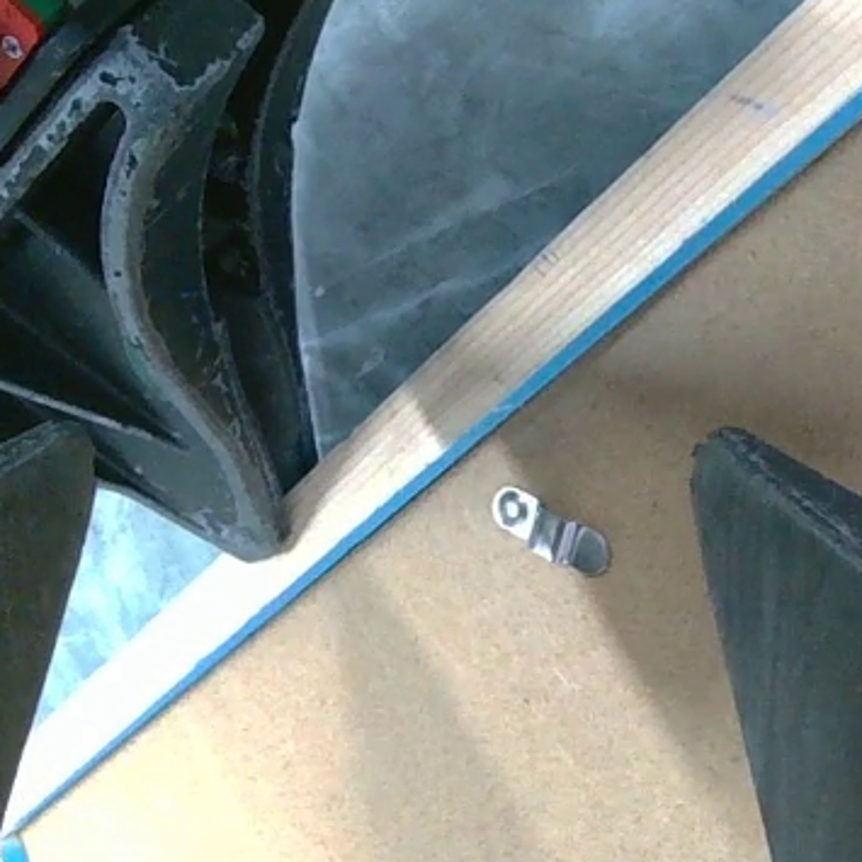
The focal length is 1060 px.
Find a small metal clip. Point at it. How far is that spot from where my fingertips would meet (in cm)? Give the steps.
Where the fingertips would meet: at (391, 451), depth ≈ 14.9 cm
Small metal clip: at (552, 528), depth ≈ 17.2 cm
Forward = object depth - fingertip depth = 17.2 - 14.9 = 2.3 cm
Right of the fingertips ≈ 2.5 cm
Down from the fingertips ≈ 1.6 cm
Distance = √(forward² + right² + down²) = √(2.3² + 2.5² + 1.6²) = 3.8 cm
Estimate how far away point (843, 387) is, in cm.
14.5
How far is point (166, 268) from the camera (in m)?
0.138
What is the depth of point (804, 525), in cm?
10.5
